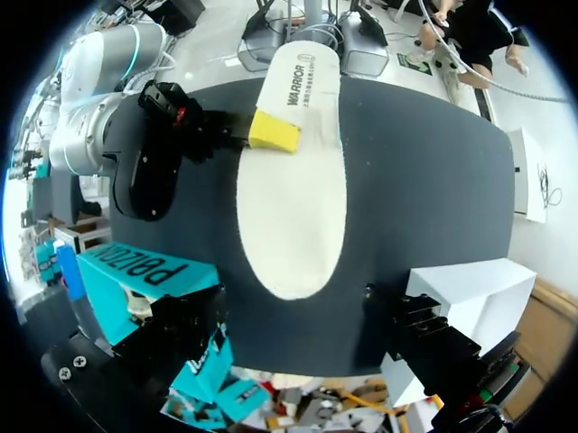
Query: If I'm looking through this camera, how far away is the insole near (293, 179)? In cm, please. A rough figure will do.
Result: 14
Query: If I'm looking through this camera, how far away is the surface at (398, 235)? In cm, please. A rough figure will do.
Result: 31
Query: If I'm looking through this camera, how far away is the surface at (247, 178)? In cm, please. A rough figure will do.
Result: 14
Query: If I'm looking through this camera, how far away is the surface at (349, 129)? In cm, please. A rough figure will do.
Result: 29
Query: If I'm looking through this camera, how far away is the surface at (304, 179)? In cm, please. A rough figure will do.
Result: 14
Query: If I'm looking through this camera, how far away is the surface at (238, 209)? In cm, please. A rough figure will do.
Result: 14
